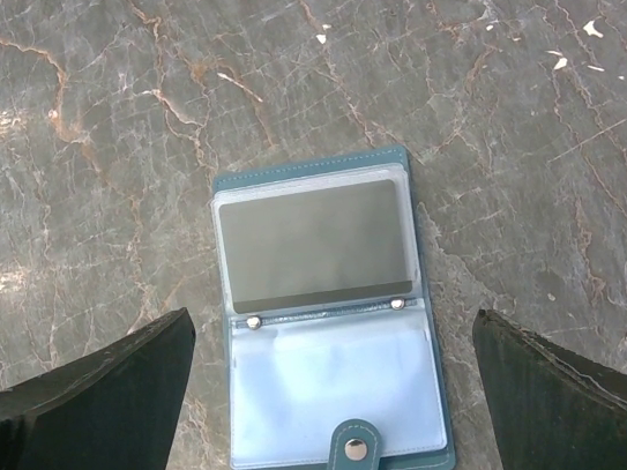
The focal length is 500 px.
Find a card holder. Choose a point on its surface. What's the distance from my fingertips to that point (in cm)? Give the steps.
Where the fingertips would meet: pixel (331, 320), depth ≈ 15.0 cm
Card holder: pixel (329, 332), depth ≈ 23.8 cm
Ahead = object depth - fingertip depth = 23.8 - 15.0 = 8.8 cm
Right of the fingertips ≈ -0.2 cm
Down from the fingertips ≈ 1.6 cm
Distance = √(ahead² + right² + down²) = √(8.8² + (-0.2)² + 1.6²) = 8.9 cm
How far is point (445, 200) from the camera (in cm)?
25.2
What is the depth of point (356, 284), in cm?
23.5
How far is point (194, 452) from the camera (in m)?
0.245
